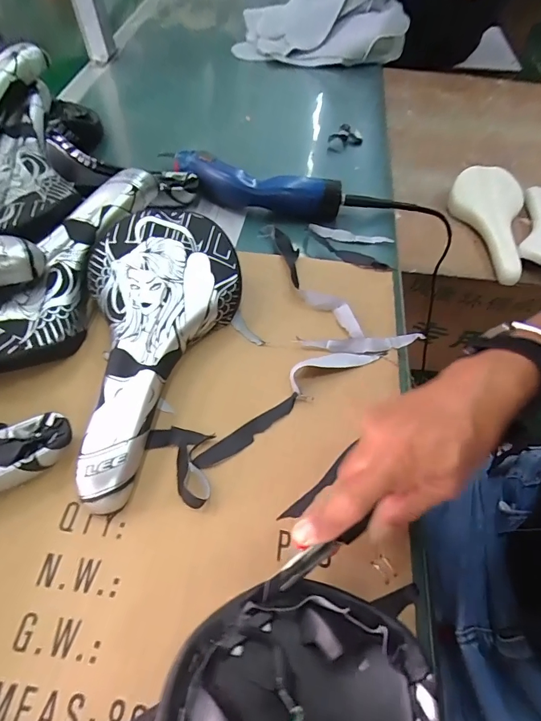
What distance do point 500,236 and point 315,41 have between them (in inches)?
34.58

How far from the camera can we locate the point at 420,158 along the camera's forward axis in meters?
1.02

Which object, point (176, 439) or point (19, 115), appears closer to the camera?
point (176, 439)

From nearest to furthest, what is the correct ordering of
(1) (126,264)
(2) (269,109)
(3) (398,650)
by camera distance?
(3) (398,650), (1) (126,264), (2) (269,109)

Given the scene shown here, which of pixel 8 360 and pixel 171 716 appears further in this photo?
pixel 8 360

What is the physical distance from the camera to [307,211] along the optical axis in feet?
1.65

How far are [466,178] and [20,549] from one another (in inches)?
35.60

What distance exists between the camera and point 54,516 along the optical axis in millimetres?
285

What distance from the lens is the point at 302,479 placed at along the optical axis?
11.94 inches

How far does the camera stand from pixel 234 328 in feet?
1.25

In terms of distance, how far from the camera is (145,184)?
42.1cm

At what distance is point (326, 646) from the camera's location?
216mm

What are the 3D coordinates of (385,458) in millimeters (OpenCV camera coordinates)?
(66, 56, 232)

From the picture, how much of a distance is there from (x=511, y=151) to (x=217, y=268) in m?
1.00

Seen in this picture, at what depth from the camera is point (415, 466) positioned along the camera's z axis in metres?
0.23

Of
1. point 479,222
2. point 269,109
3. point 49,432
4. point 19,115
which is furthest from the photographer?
point 269,109

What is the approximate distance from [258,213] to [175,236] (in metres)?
0.16

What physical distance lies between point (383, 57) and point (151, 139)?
2.521 ft

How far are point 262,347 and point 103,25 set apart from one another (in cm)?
73.9

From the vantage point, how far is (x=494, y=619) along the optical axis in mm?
381

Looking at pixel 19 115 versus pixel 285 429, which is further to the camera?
pixel 19 115

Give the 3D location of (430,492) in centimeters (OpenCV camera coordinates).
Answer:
(9.5, 7.8, 23.9)

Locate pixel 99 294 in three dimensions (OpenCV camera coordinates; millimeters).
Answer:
(-154, -60, 363)
